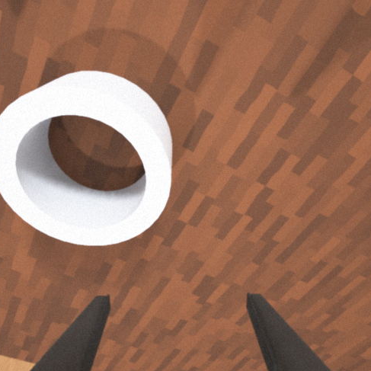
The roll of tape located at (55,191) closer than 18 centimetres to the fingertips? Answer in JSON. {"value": true}
